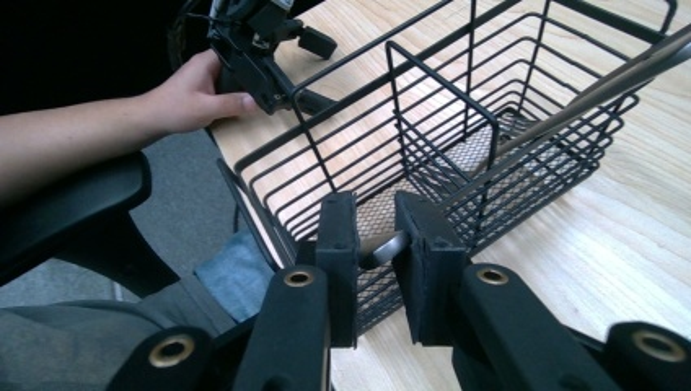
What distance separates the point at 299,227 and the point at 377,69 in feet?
0.649

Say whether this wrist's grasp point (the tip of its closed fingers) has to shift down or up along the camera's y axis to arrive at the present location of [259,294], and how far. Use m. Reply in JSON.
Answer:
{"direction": "down", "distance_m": 0.086}

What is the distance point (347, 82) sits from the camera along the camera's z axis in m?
0.382

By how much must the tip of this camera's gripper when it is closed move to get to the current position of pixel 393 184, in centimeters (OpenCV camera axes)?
(3.2, -1.5, 18.8)

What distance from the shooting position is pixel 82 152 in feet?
1.182

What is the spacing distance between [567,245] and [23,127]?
0.490 metres

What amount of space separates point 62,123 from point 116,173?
66mm

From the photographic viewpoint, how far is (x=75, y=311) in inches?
11.57

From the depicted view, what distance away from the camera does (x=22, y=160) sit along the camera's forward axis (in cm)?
34.6

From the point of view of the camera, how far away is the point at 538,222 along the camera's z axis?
25.9 cm

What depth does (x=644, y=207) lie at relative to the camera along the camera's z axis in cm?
24.6

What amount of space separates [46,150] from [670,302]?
0.525 meters

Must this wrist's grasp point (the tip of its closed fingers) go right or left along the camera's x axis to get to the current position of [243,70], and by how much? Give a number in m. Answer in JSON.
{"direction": "left", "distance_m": 0.099}

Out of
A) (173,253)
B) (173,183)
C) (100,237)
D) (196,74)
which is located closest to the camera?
(196,74)

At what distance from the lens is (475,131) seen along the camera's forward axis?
276mm

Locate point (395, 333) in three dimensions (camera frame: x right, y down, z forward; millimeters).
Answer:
(34, 94, 242)

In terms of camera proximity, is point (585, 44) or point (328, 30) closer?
point (585, 44)

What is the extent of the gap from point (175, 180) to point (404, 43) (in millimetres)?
1092

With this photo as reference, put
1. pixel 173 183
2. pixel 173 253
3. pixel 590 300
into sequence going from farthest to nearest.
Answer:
pixel 173 183
pixel 173 253
pixel 590 300

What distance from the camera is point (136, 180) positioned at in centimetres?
36.5

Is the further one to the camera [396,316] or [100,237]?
[100,237]

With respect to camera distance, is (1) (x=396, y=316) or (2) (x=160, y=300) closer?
(1) (x=396, y=316)

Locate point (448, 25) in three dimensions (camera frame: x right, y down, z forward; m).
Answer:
(0.115, -0.188, 0.390)

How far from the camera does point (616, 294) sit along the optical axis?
0.223 meters

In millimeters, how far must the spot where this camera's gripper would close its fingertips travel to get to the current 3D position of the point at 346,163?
215

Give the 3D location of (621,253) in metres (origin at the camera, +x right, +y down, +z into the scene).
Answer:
(0.185, 0.039, 0.235)

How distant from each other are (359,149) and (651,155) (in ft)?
0.744
